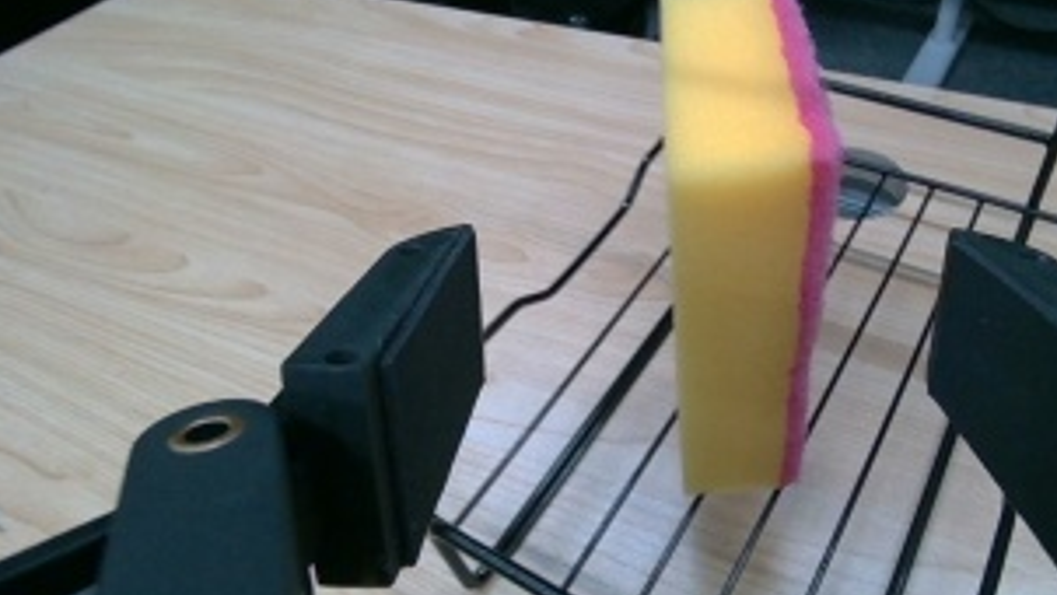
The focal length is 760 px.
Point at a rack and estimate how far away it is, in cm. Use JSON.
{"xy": [747, 582], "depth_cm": 21.8}
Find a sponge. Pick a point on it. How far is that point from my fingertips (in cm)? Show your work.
Where the fingertips would meet: at (705, 313), depth ≈ 11.2 cm
Sponge: at (754, 141), depth ≈ 12.9 cm
Ahead = object depth - fingertip depth = 12.9 - 11.2 = 1.7 cm
Right of the fingertips ≈ 1.0 cm
Down from the fingertips ≈ -2.8 cm
Total distance = sqrt(ahead^2 + right^2 + down^2) = sqrt(1.7^2 + 1.0^2 + (-2.8)^2) = 3.4 cm
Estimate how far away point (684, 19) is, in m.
0.164
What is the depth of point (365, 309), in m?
0.079
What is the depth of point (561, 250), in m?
0.321
